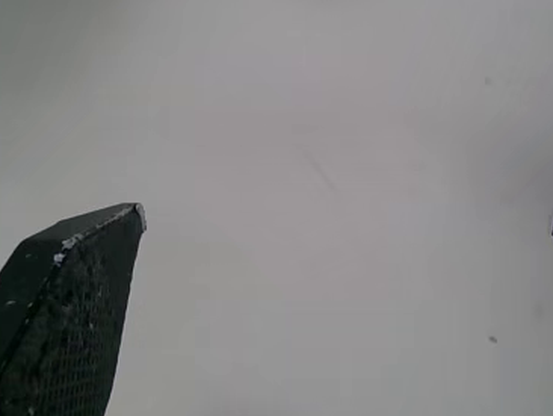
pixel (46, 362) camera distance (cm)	6.6
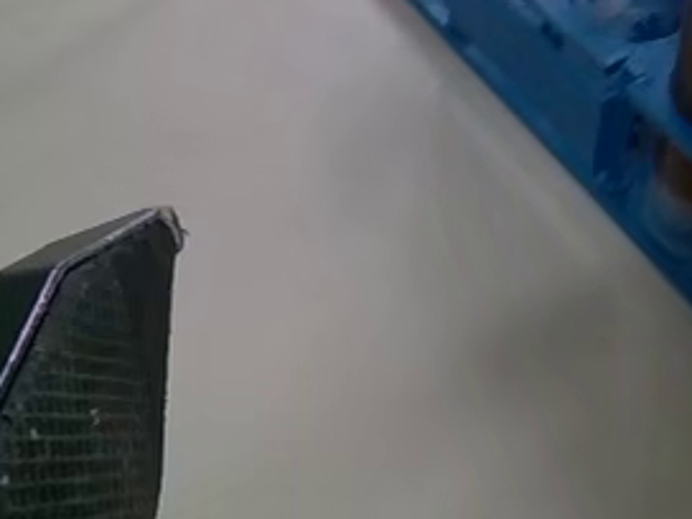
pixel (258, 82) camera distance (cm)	27.2
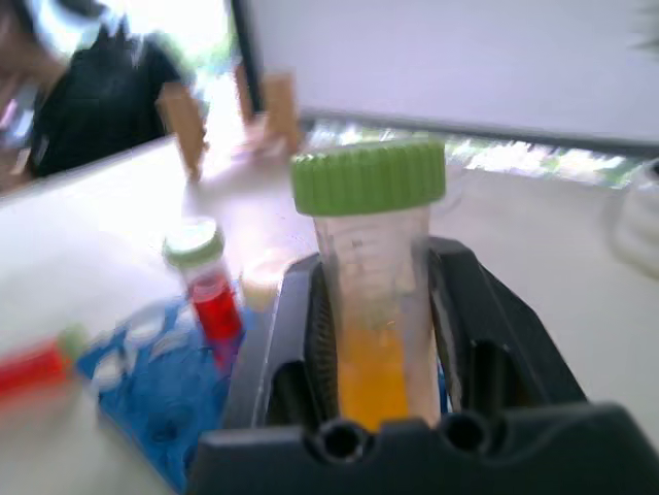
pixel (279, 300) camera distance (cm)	8.0
